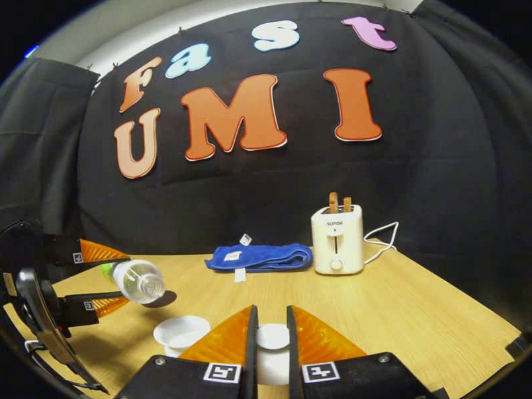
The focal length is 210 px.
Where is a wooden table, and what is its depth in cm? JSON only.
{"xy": [406, 315], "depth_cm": 24.6}
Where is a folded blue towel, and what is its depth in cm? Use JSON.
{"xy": [257, 257], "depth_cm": 59.9}
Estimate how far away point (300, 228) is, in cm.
68.6
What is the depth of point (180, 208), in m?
0.760
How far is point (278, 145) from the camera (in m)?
0.633
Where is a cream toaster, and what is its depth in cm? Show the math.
Pixel: (337, 239)
Endpoints: (311, 235), (363, 232)
Size in pixels = √((363 - 311)² + (235 - 232)²) = 52 px
Actual size ≈ 11.7 cm
Distance from the camera = focal length × actual size / size in pixels = 210 × 11.7 / 52 = 47.2 cm
